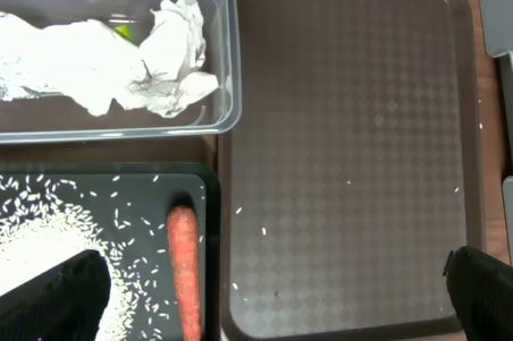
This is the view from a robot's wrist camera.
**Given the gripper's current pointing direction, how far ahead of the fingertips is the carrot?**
The carrot lies ahead of the gripper tips, along the gripper axis, by 7.3 inches.

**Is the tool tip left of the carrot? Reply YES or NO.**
NO

